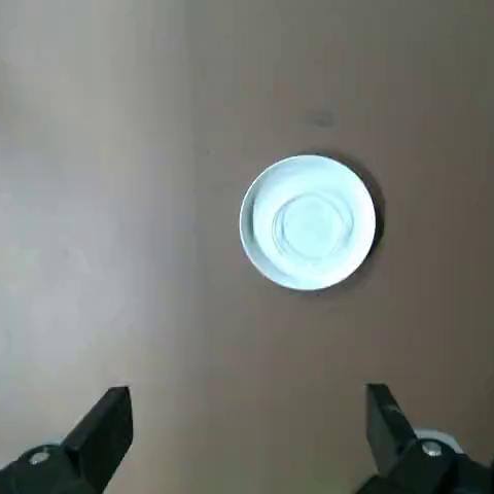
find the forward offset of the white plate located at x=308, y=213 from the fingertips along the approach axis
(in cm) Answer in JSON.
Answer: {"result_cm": 40.4}
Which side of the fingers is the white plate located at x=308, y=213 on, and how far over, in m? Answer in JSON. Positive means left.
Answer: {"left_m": -0.054}
